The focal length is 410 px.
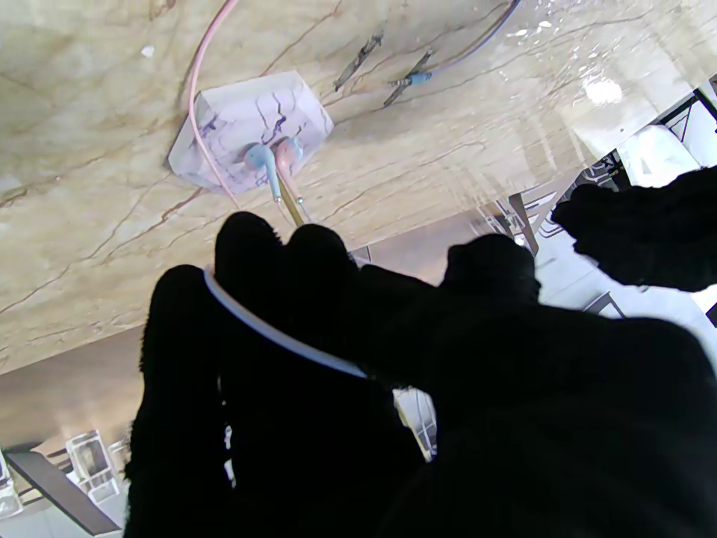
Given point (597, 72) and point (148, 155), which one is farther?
point (597, 72)

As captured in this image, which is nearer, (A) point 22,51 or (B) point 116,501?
(A) point 22,51

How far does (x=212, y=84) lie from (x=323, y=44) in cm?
6.1

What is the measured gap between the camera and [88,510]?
1.318 ft

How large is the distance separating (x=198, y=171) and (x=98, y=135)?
0.05m

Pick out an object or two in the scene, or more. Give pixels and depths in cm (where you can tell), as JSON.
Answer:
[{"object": "plug", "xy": [414, 77], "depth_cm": 27.7}, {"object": "white cable", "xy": [280, 337]}]

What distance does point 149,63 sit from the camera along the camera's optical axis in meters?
0.18

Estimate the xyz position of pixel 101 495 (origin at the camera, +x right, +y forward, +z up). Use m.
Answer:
(-0.256, 0.409, -0.226)

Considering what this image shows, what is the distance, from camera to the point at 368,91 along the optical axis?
0.885ft

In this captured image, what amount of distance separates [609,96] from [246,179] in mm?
510

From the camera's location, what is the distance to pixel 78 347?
1.403 ft

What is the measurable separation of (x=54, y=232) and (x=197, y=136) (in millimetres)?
112

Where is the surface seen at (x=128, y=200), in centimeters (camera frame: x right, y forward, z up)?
(-14.0, 25.2, 4.2)

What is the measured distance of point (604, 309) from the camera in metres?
0.98

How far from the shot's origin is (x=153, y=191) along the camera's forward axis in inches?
10.11

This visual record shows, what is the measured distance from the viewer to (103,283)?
0.33 meters

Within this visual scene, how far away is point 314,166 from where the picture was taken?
12.70 inches

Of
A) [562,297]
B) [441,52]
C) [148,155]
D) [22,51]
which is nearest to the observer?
[22,51]
